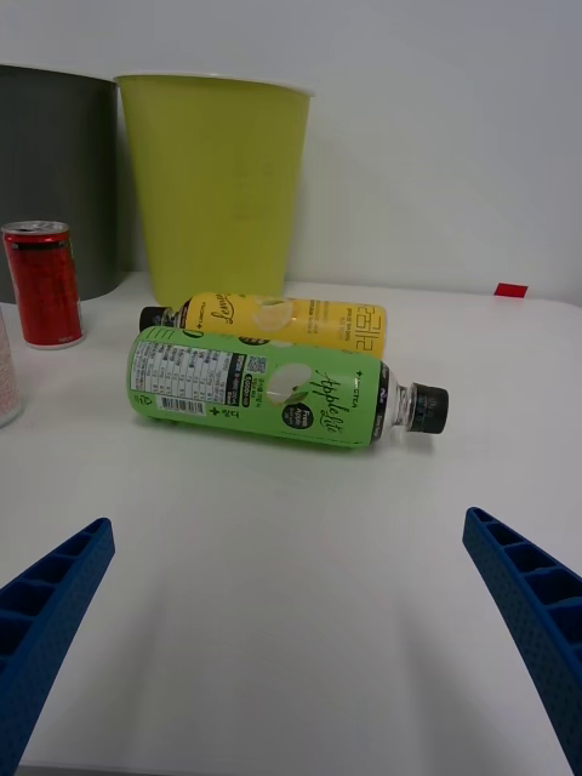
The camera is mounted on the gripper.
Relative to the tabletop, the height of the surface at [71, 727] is 0 mm.
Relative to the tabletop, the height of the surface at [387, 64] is 268 mm.
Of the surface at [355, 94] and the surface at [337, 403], the surface at [337, 403] is lower.
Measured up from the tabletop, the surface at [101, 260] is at 41 mm.
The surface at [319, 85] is 243 mm above the tabletop.
